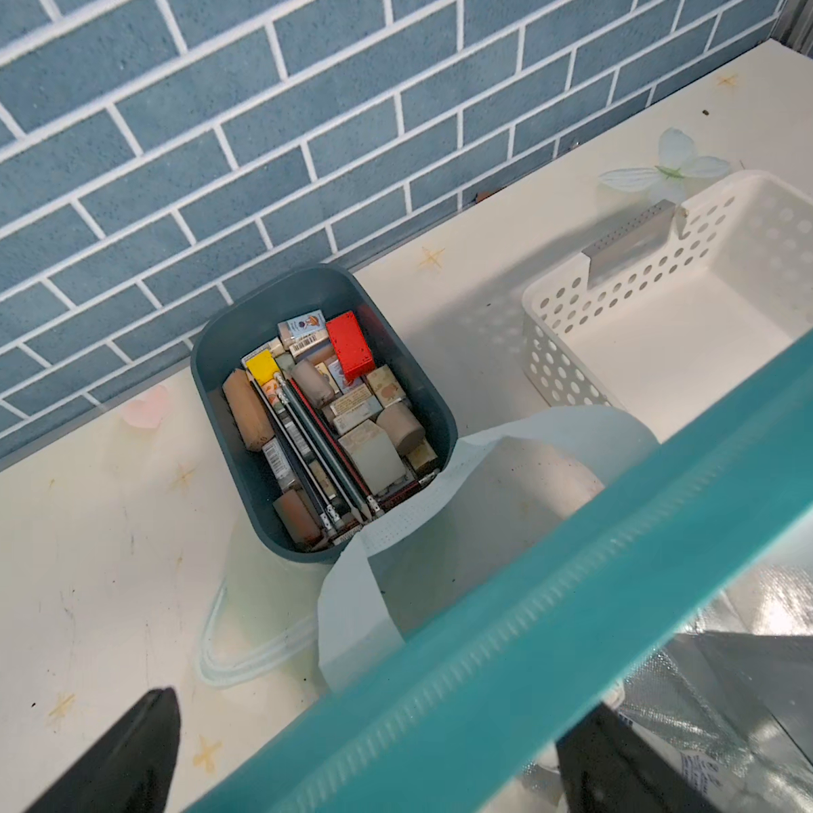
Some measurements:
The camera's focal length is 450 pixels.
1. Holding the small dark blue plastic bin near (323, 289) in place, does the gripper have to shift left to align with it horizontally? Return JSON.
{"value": true}
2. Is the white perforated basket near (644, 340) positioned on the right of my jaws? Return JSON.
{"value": true}
